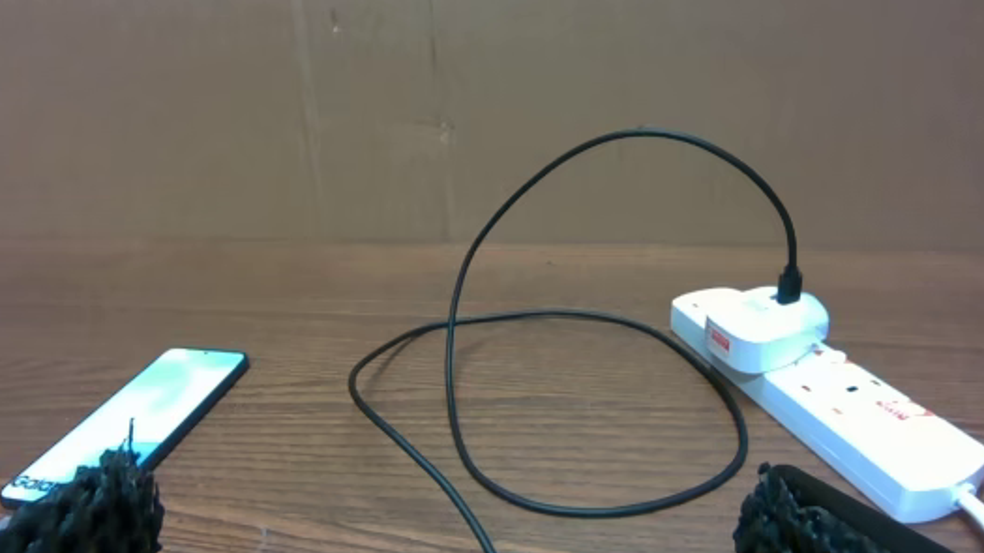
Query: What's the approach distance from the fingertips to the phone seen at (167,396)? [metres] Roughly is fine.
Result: 0.28 m
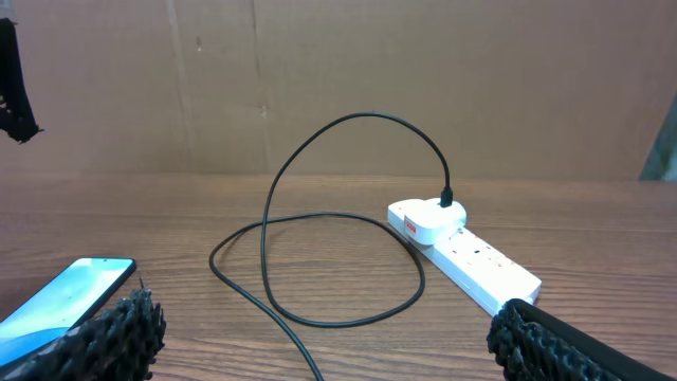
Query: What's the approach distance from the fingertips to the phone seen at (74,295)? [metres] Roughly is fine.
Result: 0.20 m
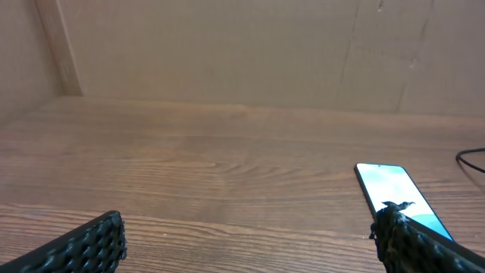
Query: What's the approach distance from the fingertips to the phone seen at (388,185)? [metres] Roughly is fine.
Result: 0.22 m
